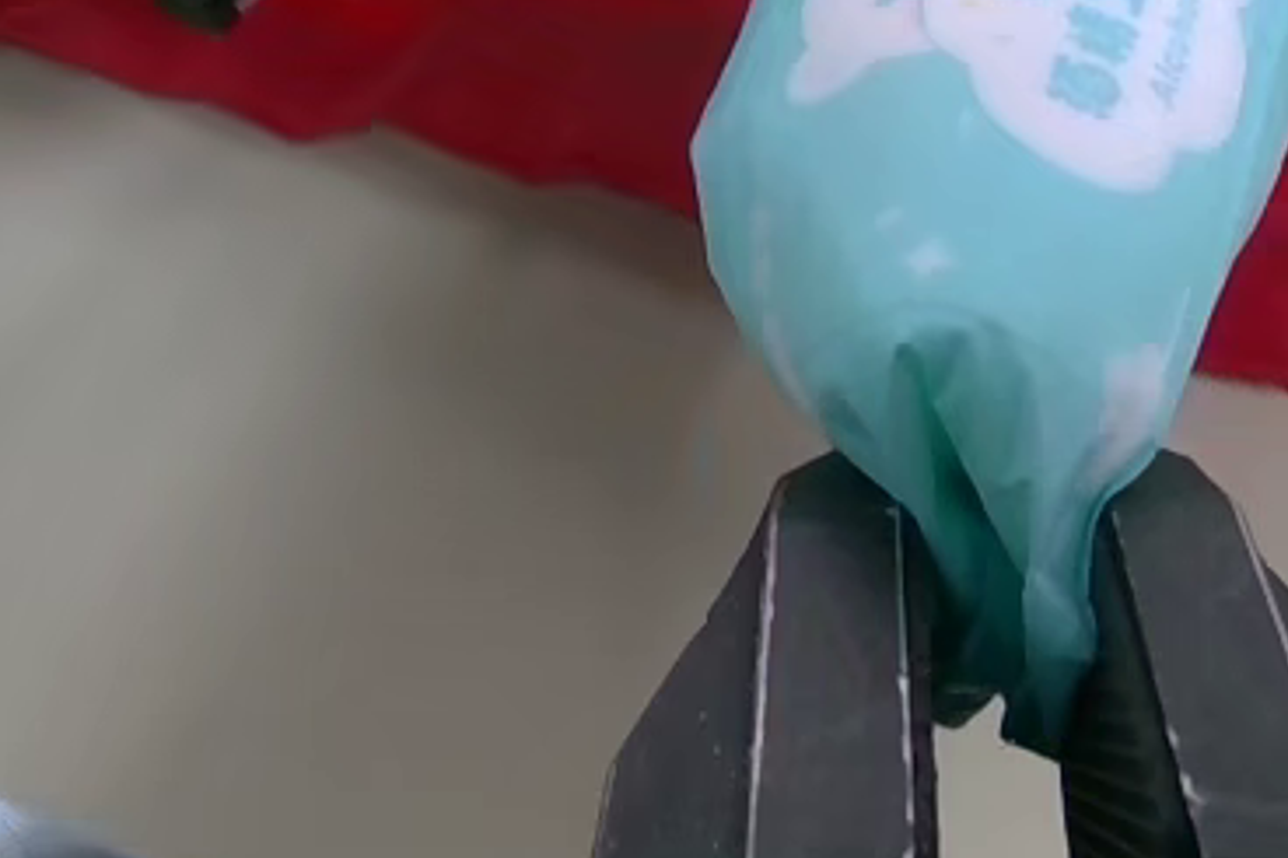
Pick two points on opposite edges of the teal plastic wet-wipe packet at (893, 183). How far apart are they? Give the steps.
Actual span ≈ 3.9 cm
Endpoints: (706, 110), (1217, 310)
Apparent span = sqrt((1217 - 706)^2 + (310 - 110)^2) = 549 px
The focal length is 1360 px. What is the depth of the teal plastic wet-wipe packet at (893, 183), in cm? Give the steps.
Distance from the camera = focal length * actual span / apparent span = 1360 * 3.9 / 549 = 9.7 cm
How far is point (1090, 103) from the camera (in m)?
0.088
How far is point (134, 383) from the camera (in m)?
0.253
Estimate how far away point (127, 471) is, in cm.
24.5
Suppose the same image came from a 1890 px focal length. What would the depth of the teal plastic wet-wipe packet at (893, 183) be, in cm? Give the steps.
Distance from the camera = focal length * actual span / apparent span = 1890 * 3.9 / 549 = 13.4 cm
